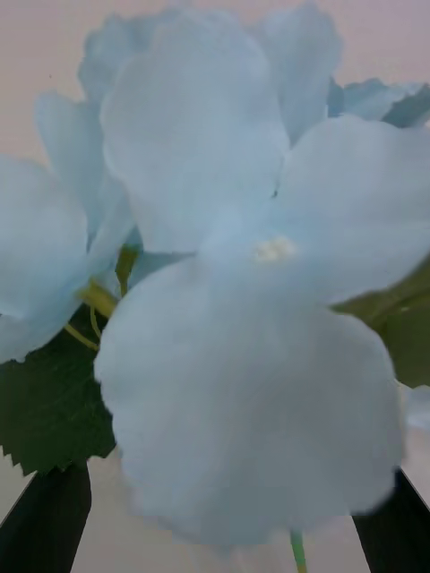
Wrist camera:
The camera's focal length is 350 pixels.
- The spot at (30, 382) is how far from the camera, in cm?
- The depth is 10cm.
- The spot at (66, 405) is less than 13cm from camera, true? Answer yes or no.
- Yes
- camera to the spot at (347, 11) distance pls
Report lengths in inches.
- Roughly 6in from the viewpoint.
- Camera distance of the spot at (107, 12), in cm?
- Roughly 14cm from the viewpoint.
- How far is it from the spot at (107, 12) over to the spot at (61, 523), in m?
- Straight line: 0.18m.
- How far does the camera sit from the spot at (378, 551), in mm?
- Roughly 82mm.
